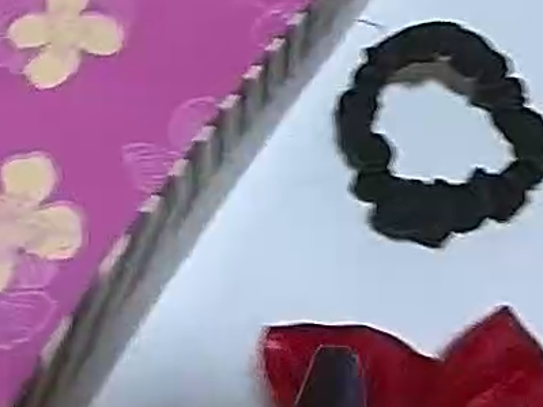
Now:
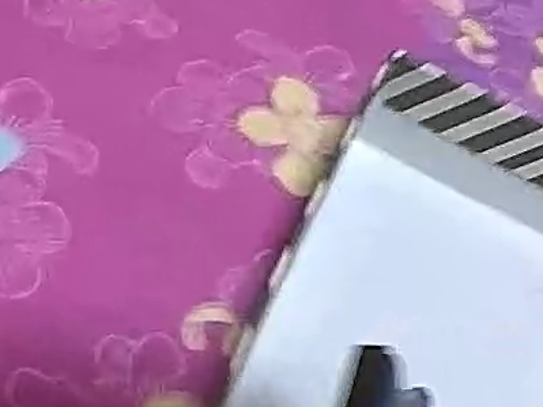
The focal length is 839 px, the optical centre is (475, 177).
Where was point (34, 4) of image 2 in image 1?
out of view
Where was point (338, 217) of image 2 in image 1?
out of view
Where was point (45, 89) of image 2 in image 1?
out of view
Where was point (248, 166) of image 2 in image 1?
out of view
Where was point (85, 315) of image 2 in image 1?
out of view
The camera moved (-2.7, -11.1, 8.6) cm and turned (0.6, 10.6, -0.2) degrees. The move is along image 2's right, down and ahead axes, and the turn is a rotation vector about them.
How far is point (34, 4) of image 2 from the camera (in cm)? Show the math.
Same point in image 1: out of view, so can't triangulate
Depth ~ 22.2 cm
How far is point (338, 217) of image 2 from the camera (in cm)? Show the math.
Same point in image 1: out of view, so can't triangulate
Depth ~ 22.4 cm
